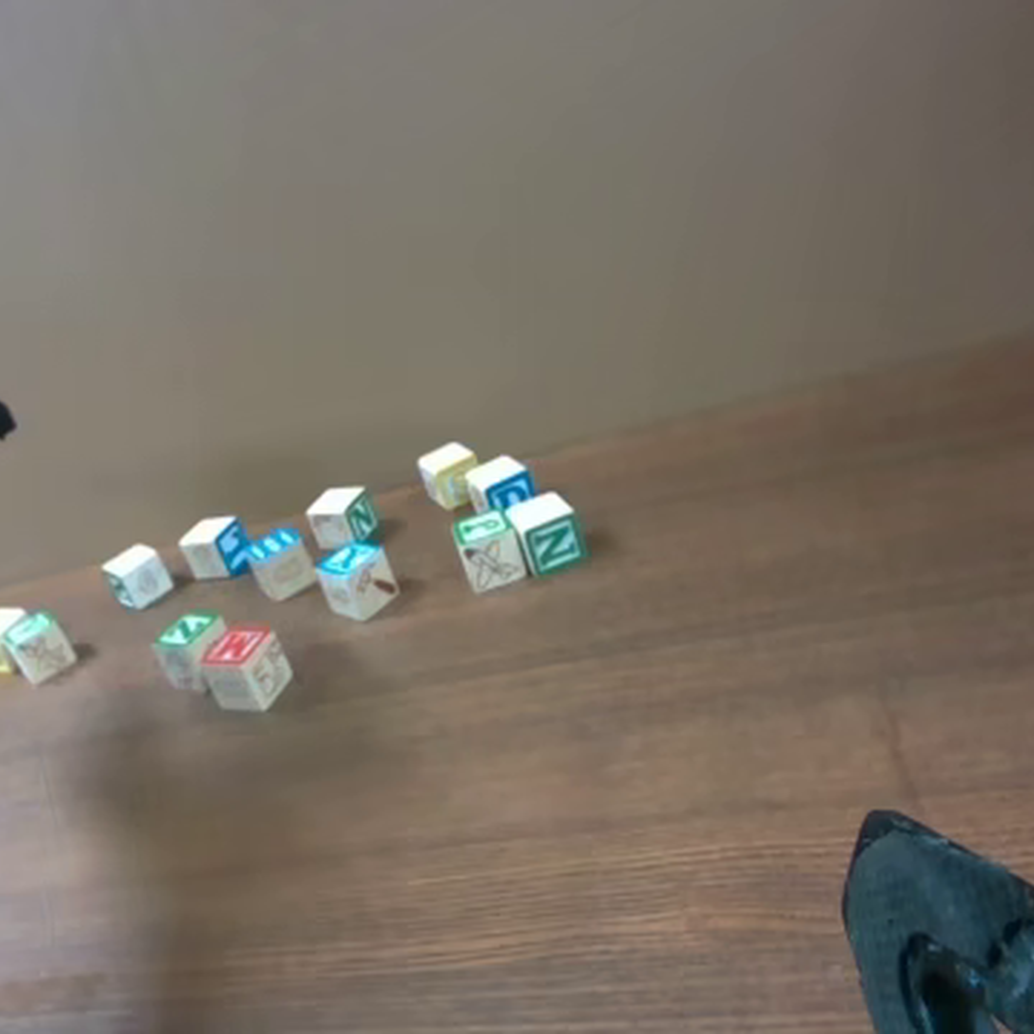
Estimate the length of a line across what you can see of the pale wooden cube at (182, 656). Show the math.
Real size ≈ 4.2 cm
Edges: (173, 685), (198, 612)
Size in pixels = √((198 - 173)² + (685 - 612)²) = 77 px
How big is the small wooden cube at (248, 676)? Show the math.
Real size ≈ 4.5 cm
Edges: (227, 629), (263, 710)
Size in pixels = √((263 - 227)² + (710 - 629)²) = 89 px
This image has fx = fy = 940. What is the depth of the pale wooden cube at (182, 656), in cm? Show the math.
Distance = focal length × real size / size in pixels = 940 × 4.2 / 77 = 51.3 cm
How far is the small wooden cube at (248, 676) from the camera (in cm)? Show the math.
Distance = focal length × real size / size in pixels = 940 × 4.5 / 89 = 47.5 cm
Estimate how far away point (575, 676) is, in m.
0.41
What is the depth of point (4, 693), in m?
0.57
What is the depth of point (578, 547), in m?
0.48
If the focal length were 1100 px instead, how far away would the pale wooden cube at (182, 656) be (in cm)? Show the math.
Distance = focal length × real size / size in pixels = 1100 × 4.2 / 77 = 60.0 cm
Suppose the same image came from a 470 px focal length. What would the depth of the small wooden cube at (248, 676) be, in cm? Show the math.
Distance = focal length × real size / size in pixels = 470 × 4.5 / 89 = 23.8 cm
